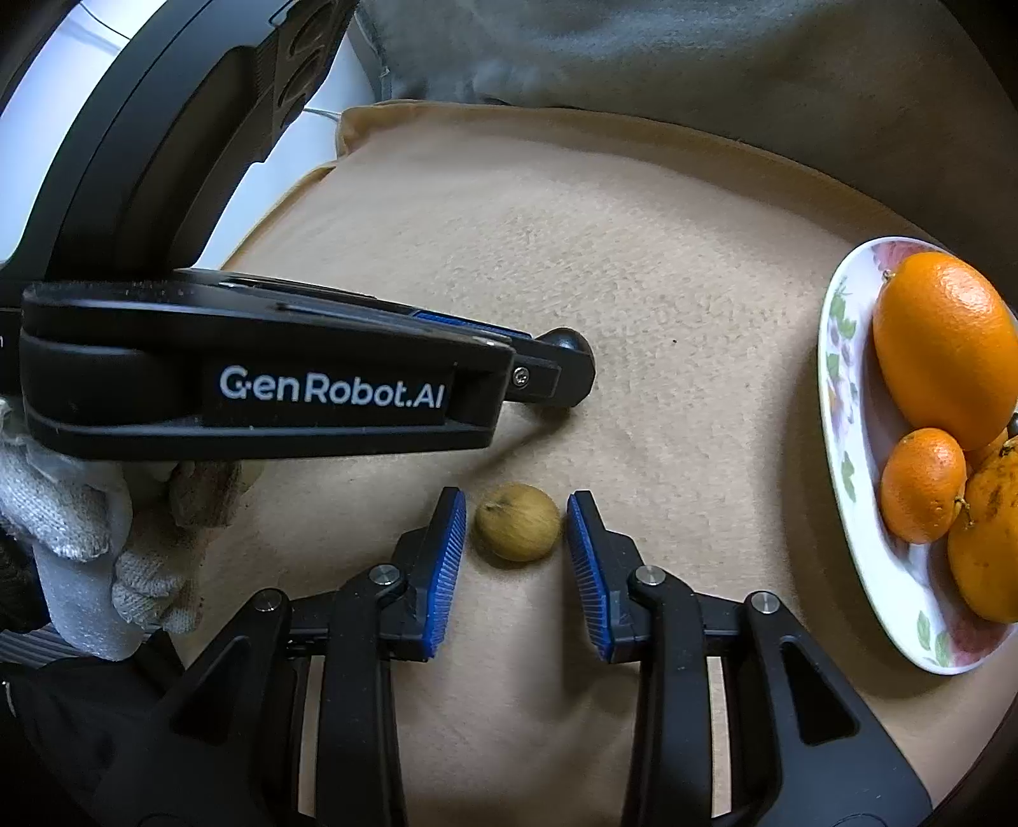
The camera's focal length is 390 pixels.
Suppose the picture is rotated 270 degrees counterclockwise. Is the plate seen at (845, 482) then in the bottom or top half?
Bottom.
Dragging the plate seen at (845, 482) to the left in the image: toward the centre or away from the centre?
Toward the centre.
